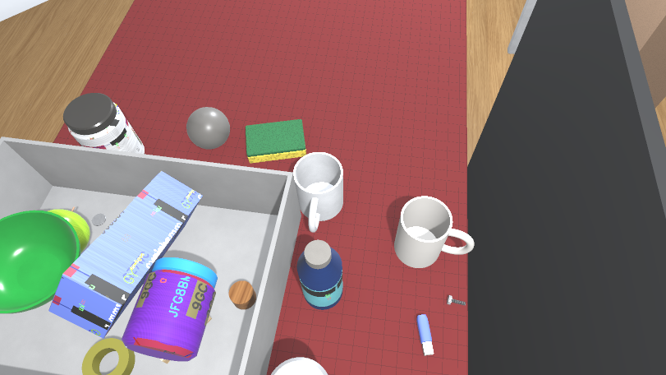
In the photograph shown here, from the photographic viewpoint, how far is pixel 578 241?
640mm

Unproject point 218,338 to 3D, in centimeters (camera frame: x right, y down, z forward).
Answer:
(-14.8, 19.5, 58.2)

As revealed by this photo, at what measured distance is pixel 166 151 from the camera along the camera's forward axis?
742 millimetres

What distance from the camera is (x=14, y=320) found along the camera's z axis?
0.602m

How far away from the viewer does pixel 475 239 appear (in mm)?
1282

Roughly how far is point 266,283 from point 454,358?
0.261 metres

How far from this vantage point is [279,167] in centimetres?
72.0

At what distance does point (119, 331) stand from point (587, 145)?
2.292ft

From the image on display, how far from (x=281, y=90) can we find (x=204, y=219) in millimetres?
276

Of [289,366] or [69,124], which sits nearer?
[289,366]

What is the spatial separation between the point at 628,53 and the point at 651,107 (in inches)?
3.54

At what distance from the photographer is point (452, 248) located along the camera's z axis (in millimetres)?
612

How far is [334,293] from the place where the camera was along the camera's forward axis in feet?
1.829

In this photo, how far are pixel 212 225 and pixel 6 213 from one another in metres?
0.276

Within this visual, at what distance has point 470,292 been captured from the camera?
126.8 cm

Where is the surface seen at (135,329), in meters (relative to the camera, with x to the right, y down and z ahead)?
(-0.205, 0.147, 0.466)

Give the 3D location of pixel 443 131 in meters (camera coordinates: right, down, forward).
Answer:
(0.186, -0.094, 0.749)

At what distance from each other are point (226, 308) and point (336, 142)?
312 mm

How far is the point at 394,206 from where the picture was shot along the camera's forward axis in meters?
0.678
